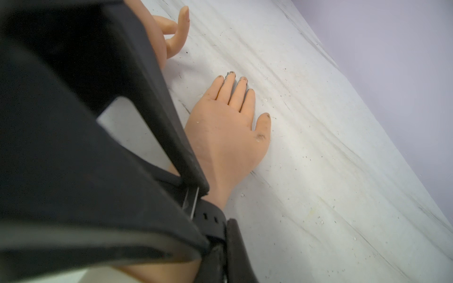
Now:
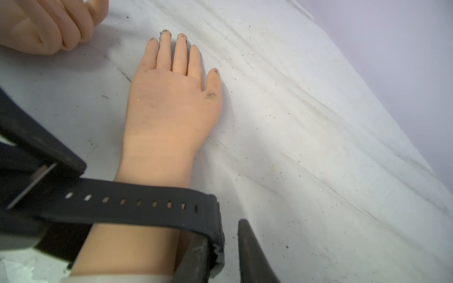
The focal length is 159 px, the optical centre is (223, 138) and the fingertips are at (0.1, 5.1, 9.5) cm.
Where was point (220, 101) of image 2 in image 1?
[267, 142]
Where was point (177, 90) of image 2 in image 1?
[230, 123]
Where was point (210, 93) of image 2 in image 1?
[260, 134]
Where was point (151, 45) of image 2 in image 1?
[218, 81]
